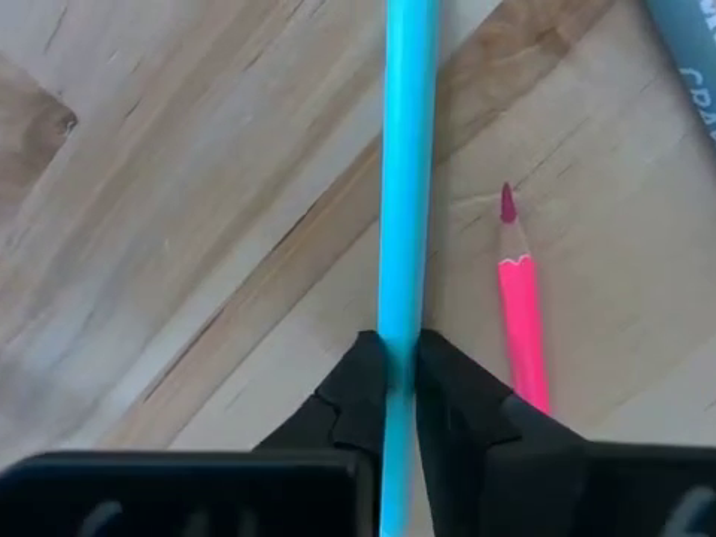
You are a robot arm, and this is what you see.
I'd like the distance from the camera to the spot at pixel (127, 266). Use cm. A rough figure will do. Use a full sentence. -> The camera is separated from the spot at pixel (127, 266) by 11 centimetres.
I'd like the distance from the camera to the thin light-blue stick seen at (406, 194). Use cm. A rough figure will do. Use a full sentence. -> The camera is separated from the thin light-blue stick seen at (406, 194) by 9 centimetres.
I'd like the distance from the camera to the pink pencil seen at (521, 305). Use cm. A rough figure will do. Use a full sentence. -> The camera is separated from the pink pencil seen at (521, 305) by 11 centimetres.
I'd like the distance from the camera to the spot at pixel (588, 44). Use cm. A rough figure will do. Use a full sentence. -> The camera is separated from the spot at pixel (588, 44) by 9 centimetres.
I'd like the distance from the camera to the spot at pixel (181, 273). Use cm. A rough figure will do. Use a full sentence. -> The camera is separated from the spot at pixel (181, 273) by 11 centimetres.
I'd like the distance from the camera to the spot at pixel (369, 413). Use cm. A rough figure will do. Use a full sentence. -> The camera is separated from the spot at pixel (369, 413) by 7 centimetres.
